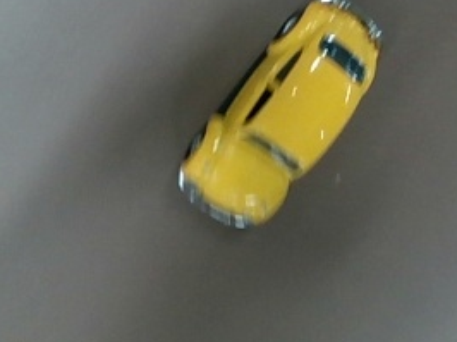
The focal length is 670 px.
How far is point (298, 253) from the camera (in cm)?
33.5
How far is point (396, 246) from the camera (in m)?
0.35
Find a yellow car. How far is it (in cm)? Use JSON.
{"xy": [284, 114], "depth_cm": 28.1}
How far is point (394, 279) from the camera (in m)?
0.35
